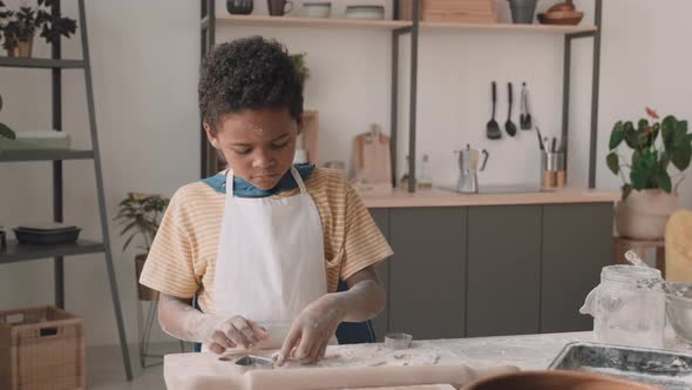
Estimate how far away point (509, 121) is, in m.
4.758
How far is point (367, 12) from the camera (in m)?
4.262
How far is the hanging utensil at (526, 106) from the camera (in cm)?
479.3
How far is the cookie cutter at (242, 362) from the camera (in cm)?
140.4
